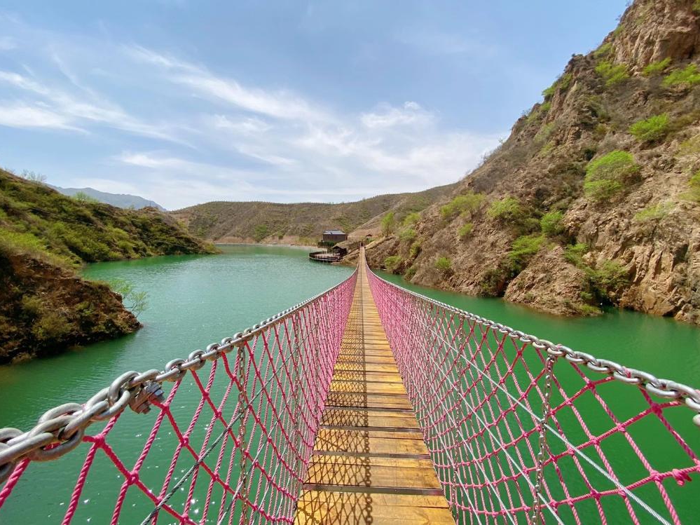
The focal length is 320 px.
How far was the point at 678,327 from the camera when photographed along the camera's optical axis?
35.2ft

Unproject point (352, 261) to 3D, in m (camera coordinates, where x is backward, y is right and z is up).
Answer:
(-39.09, 0.28, 0.07)

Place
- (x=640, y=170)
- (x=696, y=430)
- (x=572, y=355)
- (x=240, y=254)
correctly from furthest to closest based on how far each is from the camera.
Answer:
(x=240, y=254)
(x=640, y=170)
(x=696, y=430)
(x=572, y=355)

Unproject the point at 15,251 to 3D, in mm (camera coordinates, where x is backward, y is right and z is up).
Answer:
(-8672, -9197, 305)

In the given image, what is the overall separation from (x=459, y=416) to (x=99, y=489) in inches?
188

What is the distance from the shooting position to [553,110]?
2625cm

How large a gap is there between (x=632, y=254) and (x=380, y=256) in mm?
22172

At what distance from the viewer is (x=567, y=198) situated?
58.9 feet

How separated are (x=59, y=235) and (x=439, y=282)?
3564 centimetres

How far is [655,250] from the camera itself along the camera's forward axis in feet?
41.3

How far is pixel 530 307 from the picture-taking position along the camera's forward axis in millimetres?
14623

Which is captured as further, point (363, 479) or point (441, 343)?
point (441, 343)

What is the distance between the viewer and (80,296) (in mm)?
9509

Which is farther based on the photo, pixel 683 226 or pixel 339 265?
pixel 339 265

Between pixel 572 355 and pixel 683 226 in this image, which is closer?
pixel 572 355

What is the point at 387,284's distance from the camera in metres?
7.01

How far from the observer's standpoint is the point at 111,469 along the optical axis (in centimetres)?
450

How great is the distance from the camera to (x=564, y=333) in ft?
34.7

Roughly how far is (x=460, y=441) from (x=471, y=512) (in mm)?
468

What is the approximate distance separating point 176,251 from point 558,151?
4890cm

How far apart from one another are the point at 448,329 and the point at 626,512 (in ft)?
10.7

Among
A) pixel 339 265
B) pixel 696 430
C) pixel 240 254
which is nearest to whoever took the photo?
pixel 696 430

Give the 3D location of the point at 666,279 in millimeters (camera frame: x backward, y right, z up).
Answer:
(-12185, 12162, -651)
